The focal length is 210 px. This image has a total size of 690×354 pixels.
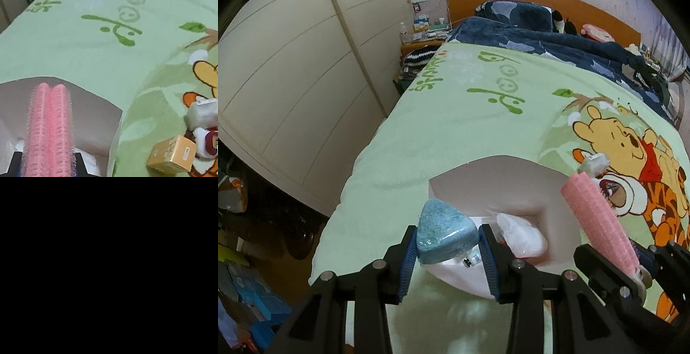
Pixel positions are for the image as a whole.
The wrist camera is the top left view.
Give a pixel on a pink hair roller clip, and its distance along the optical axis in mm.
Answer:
(50,140), 106 mm

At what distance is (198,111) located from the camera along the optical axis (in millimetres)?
383

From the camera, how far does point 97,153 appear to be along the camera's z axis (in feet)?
1.177

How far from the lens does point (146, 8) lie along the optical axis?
26.63 inches

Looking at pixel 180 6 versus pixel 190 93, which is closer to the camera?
pixel 190 93

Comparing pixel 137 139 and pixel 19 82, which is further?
pixel 137 139

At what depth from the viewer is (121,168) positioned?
1.179 ft

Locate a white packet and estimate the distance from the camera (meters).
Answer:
(208, 109), 0.383 meters

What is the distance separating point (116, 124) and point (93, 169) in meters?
0.139

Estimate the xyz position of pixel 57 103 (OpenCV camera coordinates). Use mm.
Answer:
(-29, 8, 116)

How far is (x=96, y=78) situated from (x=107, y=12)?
28.0cm

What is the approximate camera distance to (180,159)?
0.969ft

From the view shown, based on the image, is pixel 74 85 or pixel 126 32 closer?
pixel 74 85

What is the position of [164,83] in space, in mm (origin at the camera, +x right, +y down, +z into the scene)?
(133, -13, 481)

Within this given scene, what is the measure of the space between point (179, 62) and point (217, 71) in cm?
11.6

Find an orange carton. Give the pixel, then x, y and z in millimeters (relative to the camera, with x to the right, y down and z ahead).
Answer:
[172, 155], at (102, 96, 297)

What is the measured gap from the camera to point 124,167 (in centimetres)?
36.2

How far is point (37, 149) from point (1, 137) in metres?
0.253

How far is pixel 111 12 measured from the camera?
644mm

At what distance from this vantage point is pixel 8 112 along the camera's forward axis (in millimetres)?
293
